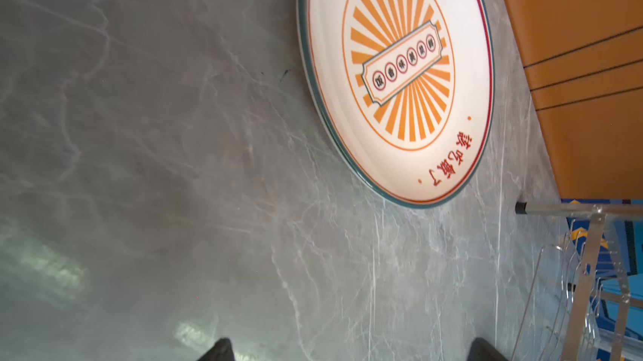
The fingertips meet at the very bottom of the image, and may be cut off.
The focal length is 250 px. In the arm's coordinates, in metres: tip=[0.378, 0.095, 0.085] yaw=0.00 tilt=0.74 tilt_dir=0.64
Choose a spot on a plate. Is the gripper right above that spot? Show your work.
Plate: pixel (396, 46)
Where the gripper would land: (278, 294)
Offset right in the image ≈ 0.090 m
Offset up in the image ≈ 0.160 m
Image right, in the arm's axes = (cos(yaw), sin(yaw)) = (cos(0.00), sin(0.00)) = (1.000, 0.000)
Image up, in the arm's axes = (-sin(yaw), cos(yaw)) = (0.000, 1.000)
Move = offset right × image right + offset up × image up = 0.090 × (1.000, 0.000) + 0.160 × (0.000, 1.000) = (0.090, 0.160) m
Target = tip + move = (0.378, 0.095) + (0.090, 0.160) = (0.468, 0.255) m
Length of the move = √(0.090² + 0.160²) = 0.184 m
Lined up (within 0.02 m)? 0.184 ≥ 0.02, so no
